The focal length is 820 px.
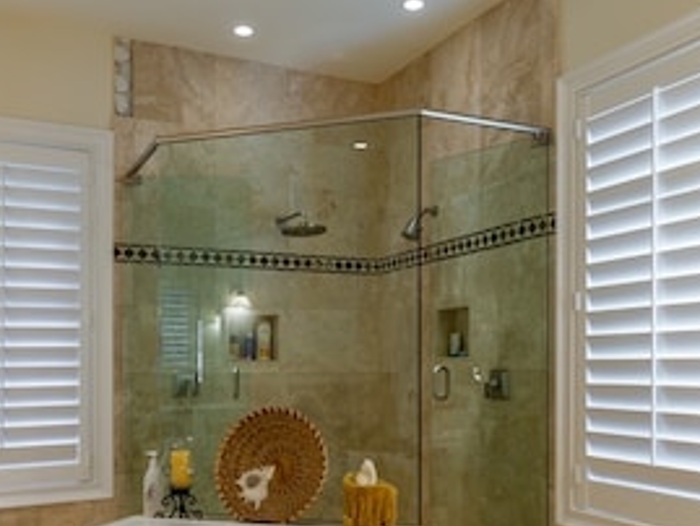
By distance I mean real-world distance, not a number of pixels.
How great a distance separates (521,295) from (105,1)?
207 cm

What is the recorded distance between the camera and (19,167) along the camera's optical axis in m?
3.78

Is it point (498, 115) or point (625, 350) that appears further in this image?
point (498, 115)

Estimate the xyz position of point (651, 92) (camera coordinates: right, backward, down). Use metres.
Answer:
(1.01, -2.71, -0.56)

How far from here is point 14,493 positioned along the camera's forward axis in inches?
141

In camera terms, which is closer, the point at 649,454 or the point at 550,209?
the point at 649,454

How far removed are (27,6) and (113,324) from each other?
4.37 ft

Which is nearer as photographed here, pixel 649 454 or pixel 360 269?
pixel 649 454

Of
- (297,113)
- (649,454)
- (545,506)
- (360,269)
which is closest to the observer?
(649,454)

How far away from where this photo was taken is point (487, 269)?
3384mm

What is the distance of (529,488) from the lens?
3.13 meters

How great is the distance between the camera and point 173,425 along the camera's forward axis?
3.66 metres

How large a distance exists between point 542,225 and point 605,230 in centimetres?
38

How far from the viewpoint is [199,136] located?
3.75m

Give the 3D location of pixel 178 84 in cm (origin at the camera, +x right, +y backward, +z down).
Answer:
(-76, -410, -80)

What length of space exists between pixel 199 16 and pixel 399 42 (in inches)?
35.1

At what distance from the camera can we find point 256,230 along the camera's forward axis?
3.68m

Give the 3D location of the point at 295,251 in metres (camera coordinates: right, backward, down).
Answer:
(-0.22, -3.67, -0.04)

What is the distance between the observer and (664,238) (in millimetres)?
2588

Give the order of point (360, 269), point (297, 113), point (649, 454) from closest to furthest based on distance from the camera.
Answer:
point (649, 454) → point (360, 269) → point (297, 113)

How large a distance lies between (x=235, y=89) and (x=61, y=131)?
82cm

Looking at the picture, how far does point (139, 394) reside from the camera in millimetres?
3752

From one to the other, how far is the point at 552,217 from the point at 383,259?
81 centimetres
